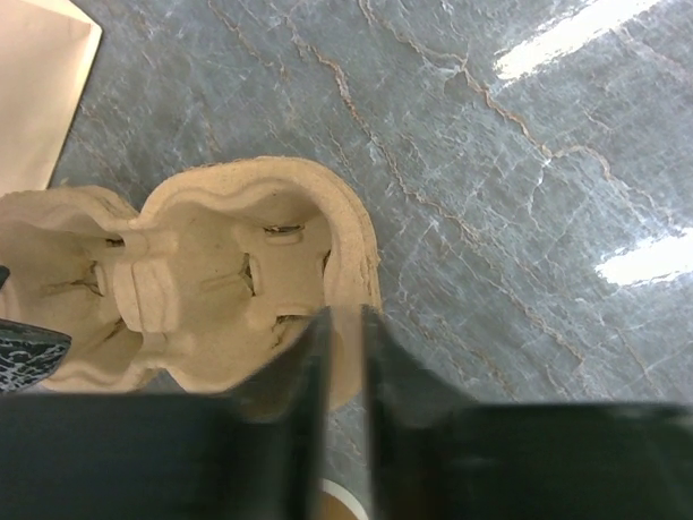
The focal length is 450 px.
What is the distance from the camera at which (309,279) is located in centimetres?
21.4

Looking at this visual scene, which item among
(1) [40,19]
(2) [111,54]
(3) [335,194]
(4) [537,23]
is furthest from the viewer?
(2) [111,54]

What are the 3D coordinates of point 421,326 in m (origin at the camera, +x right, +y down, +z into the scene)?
(0.036, 0.032, 0.213)

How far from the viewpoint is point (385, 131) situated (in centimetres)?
20.0

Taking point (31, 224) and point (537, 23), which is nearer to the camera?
point (537, 23)

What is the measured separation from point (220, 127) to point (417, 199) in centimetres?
11.0

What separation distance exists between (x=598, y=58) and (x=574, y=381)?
132 millimetres

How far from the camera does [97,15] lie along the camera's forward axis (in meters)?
0.245

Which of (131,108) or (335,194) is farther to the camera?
(131,108)

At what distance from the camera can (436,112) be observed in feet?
0.625

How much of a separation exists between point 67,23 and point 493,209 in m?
0.237

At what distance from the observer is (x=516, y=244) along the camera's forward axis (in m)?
0.189

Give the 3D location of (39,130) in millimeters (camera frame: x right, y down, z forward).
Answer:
(-185, -78, 267)

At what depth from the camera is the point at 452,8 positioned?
18.0 cm

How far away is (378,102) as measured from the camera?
7.82 inches

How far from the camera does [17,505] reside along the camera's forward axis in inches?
1.17

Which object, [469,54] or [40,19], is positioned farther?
[40,19]

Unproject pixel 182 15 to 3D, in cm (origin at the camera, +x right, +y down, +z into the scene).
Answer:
(-8.4, -12.5, 22.6)

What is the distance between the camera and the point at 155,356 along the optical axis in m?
0.205

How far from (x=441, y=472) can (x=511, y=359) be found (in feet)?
0.576

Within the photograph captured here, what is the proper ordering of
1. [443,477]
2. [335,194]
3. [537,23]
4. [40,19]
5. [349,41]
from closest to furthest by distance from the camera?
[443,477] < [335,194] < [537,23] < [349,41] < [40,19]

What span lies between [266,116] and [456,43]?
95mm

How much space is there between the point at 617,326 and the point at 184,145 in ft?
0.749
